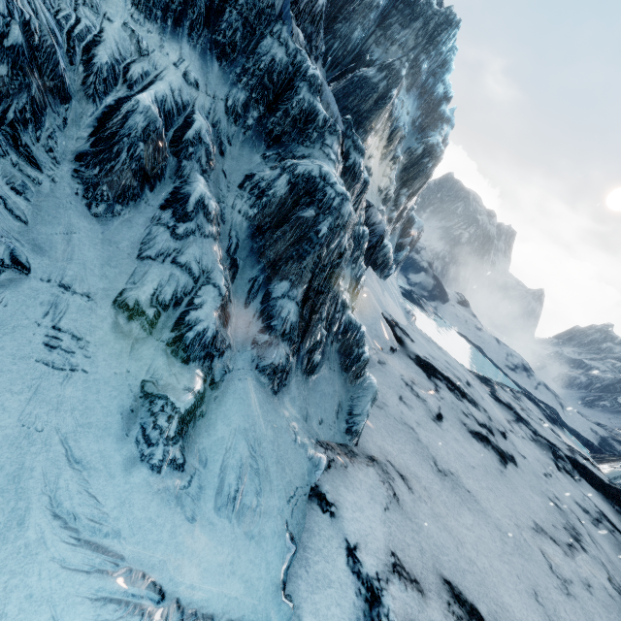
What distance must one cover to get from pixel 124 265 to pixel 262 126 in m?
2.98

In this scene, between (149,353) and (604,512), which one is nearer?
(149,353)

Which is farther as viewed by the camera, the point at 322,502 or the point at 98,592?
the point at 322,502

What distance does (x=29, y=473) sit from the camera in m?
1.80

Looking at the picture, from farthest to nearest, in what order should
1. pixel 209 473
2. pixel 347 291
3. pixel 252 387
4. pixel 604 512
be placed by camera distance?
pixel 604 512, pixel 347 291, pixel 252 387, pixel 209 473

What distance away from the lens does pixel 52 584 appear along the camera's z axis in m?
1.62

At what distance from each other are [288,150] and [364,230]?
4.33 meters

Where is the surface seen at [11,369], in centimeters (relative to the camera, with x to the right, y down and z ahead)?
(-190, 37, 197)

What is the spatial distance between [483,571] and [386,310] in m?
10.4

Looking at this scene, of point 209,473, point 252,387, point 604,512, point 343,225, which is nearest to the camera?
point 209,473

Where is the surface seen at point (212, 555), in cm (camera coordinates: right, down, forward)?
(-78, 196, 248)

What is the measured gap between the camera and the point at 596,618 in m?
6.08

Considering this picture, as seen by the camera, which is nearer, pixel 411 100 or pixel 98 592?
pixel 98 592

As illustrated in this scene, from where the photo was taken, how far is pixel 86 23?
9.21ft

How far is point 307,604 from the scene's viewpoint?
9.48ft

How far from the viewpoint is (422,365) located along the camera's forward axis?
11.9 meters

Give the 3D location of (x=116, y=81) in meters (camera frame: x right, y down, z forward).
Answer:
(-1.87, -2.20, 2.99)

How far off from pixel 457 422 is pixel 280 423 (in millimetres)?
7951

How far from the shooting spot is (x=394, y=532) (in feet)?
13.8

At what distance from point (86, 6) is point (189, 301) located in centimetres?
286

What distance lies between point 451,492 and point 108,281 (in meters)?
7.24

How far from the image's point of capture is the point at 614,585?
25.0ft

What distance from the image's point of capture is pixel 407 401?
28.0ft
